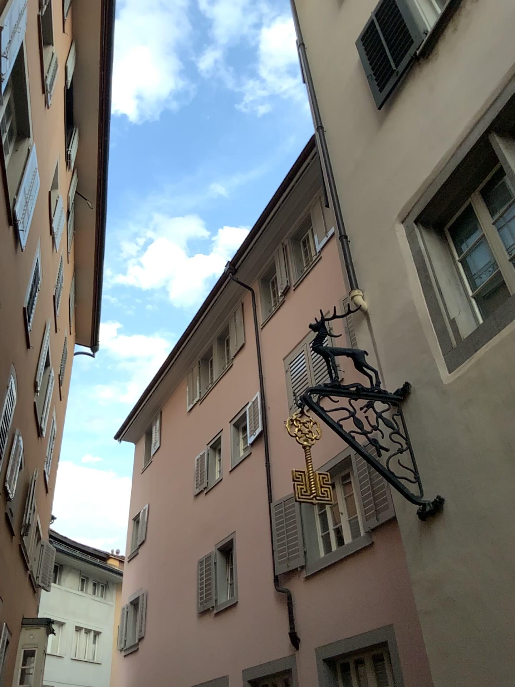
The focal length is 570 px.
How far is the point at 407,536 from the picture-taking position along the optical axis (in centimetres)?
414

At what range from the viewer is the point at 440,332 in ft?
13.5

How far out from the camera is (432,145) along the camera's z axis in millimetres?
4562

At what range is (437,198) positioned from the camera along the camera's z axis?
445cm

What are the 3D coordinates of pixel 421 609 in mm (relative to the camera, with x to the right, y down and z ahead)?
(1088, 1789, 3852)

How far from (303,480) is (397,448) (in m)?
0.97

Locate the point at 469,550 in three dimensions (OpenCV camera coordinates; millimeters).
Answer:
(1269, 1253, 3463)

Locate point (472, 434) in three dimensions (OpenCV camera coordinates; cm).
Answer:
(133, 58, 359)

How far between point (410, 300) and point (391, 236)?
2.45ft

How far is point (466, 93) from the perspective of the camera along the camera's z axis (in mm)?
4191

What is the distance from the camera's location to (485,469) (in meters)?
3.42

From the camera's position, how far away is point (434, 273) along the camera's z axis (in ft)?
14.2

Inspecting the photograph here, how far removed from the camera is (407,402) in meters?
4.30

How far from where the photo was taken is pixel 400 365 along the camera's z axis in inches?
179
